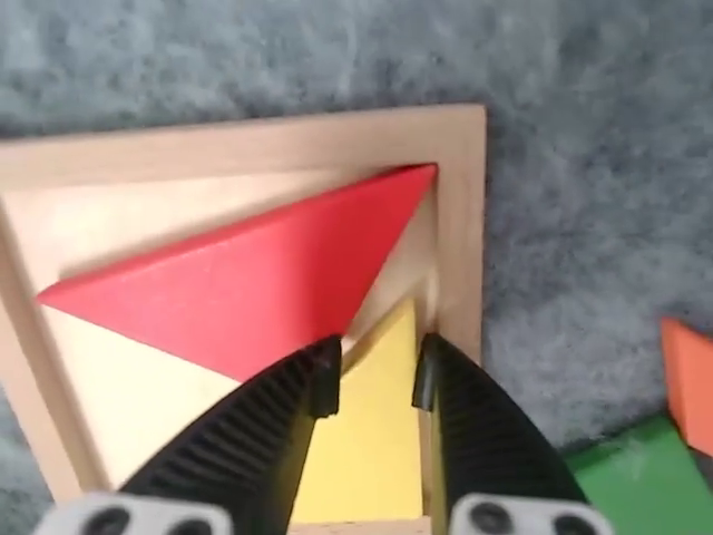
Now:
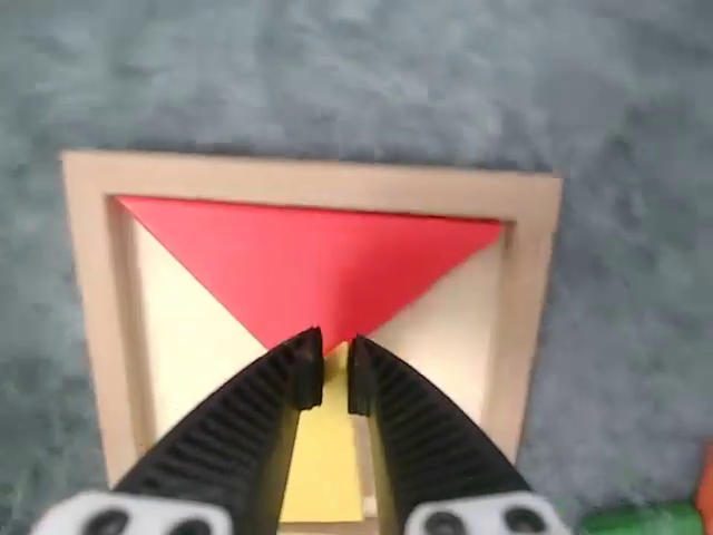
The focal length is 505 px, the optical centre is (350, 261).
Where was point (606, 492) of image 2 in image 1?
[564, 432]
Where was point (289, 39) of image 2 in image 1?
out of view
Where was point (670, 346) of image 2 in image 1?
[556, 267]
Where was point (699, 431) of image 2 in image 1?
[641, 343]
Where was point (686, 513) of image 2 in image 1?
[659, 433]
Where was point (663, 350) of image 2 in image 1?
[550, 275]
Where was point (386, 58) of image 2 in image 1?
[83, 98]
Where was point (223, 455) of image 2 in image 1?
on the gripper
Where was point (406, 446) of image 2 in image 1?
on the gripper
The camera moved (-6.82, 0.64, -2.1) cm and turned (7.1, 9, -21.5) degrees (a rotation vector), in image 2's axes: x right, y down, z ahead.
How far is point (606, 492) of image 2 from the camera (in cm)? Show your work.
In image 1: (564, 432)
Lens distortion: small
Without the rotation = (564, 432) rotated by (-7.1, -9, 21.5) degrees = (398, 549)
Parallax in x = 398 − 606 = -208 px
Pixels from centre = 398 − 350 = 48 px
Depth = (focal length × move right − pixels from centre × move ahead) ÷ parallax = (505 × (-6.82) − 48 × (-2.1)) ÷ (-208) = (-3444.1 − (-100.8)) ÷ (-208) = -3343.3 ÷ (-208) = 16.1 cm
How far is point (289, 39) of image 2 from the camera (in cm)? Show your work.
In image 1: out of view, so can't triangulate
Depth ≈ 12.5 cm
